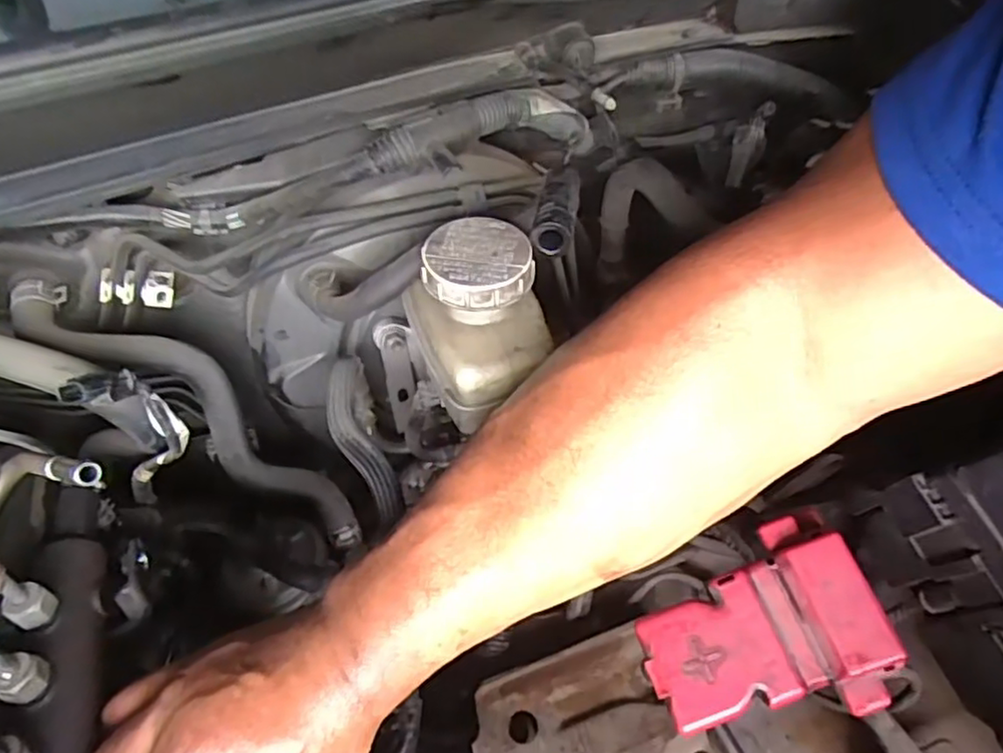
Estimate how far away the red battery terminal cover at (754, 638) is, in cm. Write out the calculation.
Edge pixels: (659, 698), (867, 581)
Physical size ≈ 10.5 cm
Size in pixels = √((867 − 659)² + (698 − 581)²) = 239 px
Focal length ≈ 650 px
Depth = focal length × physical size / size in pixels = 650 × 10.5 / 239 = 28.6 cm
